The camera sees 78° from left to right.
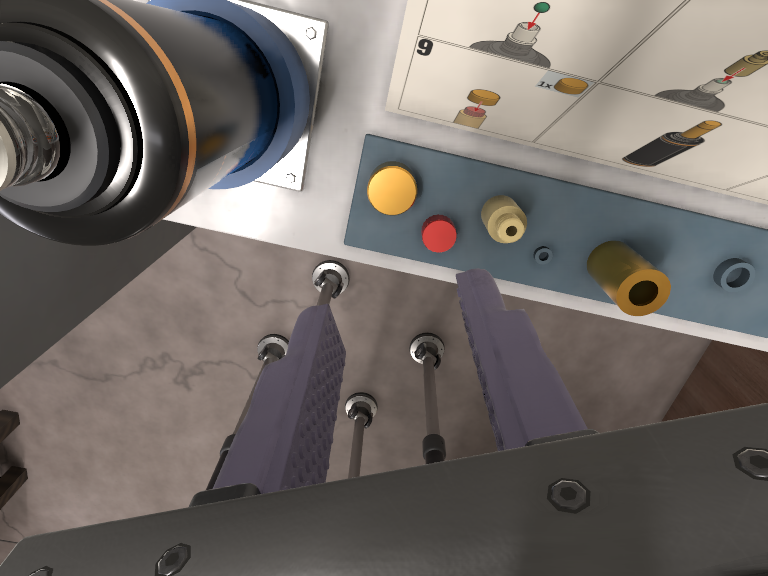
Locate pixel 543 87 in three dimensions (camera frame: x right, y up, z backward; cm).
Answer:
(9.1, 11.5, -26.9)

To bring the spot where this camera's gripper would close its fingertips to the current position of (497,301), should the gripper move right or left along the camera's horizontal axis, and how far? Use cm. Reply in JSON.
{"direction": "right", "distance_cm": 2.5}

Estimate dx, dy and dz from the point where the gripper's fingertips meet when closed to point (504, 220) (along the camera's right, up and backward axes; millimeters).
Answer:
(80, 56, -176)

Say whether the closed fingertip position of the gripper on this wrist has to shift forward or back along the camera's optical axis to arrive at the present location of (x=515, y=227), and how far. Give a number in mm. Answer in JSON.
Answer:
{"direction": "forward", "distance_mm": 182}

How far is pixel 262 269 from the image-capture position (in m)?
1.235

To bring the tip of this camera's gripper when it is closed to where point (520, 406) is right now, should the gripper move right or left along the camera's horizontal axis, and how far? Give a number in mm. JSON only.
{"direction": "right", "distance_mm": 20}

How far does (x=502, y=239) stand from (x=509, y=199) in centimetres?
4.0

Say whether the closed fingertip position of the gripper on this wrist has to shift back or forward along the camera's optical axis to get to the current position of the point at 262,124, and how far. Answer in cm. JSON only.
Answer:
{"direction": "forward", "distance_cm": 11.3}

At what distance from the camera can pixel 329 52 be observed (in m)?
0.329

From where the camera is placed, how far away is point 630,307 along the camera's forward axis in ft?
1.109

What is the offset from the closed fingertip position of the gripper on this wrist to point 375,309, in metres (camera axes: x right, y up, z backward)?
(-0.028, -0.050, -1.126)

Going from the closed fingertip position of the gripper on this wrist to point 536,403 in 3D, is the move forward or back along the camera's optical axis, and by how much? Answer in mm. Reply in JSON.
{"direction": "back", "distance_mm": 66}

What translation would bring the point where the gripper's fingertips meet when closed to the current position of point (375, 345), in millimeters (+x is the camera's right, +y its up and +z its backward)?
(-29, -154, -1176)

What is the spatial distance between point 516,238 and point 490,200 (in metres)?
0.045

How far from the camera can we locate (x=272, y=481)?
3.44 inches

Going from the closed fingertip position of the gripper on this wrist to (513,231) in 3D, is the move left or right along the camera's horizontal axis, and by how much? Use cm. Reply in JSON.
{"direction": "right", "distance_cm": 8.8}

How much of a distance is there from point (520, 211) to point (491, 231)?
25mm

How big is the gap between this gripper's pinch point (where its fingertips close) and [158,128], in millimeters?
103

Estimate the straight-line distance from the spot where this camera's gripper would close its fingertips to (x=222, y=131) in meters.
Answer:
0.117

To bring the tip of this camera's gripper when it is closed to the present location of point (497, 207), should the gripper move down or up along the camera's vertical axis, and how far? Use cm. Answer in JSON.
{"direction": "up", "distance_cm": 6.7}
